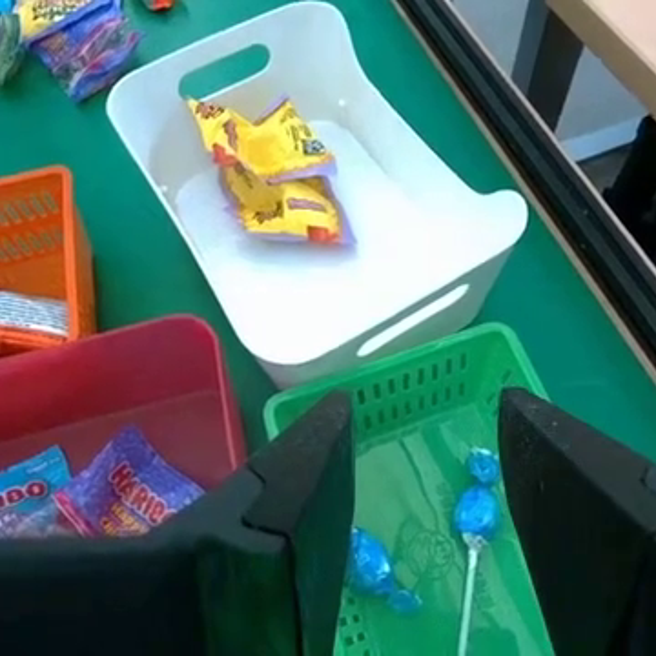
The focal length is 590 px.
which way should the gripper go, right or left, to give the green slotted bin near 423,392 more room?
left
Would a leftward move of the gripper carry it toward the white bin near 328,307?
yes
